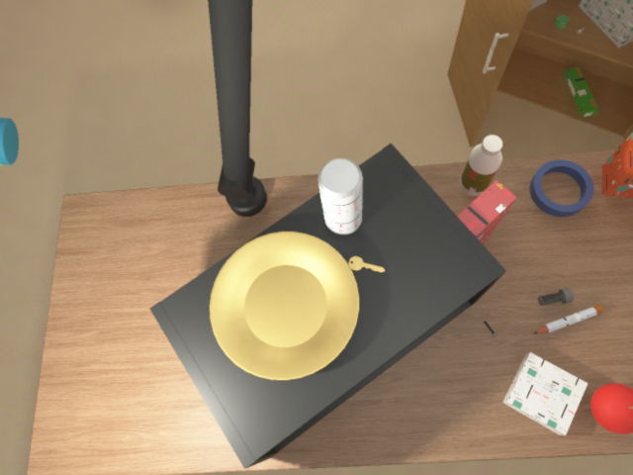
**Could you estimate how much farther the marker at (571, 320) is from the camera than the key at (360, 264)? Tell me briefly.**
By about 12.4 cm.

**Report the depth value at pixel (536, 197). Tell me briefly.**
Depth: 89.7 cm.

**Does pixel (29, 66) appear deeper in the image than the bottle at (482, 165)? Write 1 for yes and 0 for no.**
1

**depth from camera for pixel (560, 130)
Tell me briefly.**
I'd estimate 186.6 cm.

**How far into the scene is pixel (179, 404), counting from the camera? Tell me briefly.**
Roughly 84.6 cm.

